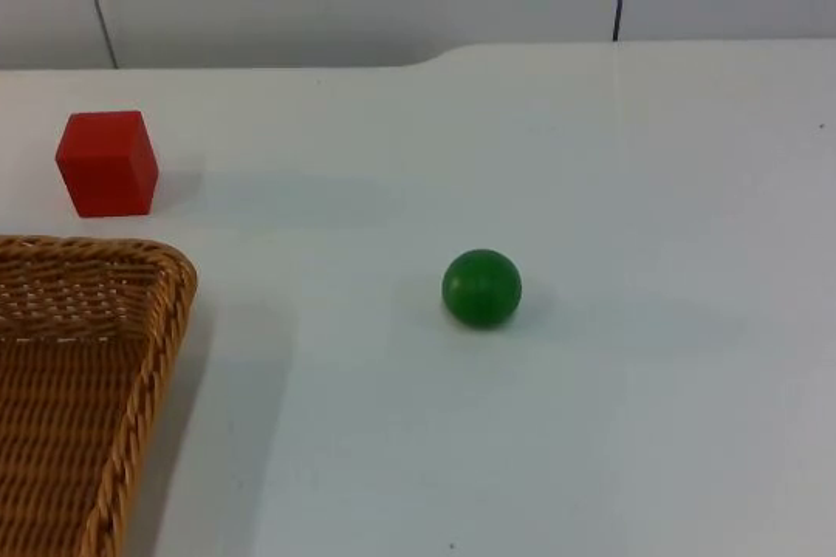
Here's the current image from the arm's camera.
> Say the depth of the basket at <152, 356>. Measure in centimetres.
~46 cm
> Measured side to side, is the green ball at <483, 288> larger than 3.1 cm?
yes
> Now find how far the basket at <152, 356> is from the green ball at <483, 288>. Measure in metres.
~0.18 m
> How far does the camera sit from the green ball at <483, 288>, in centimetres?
~52 cm
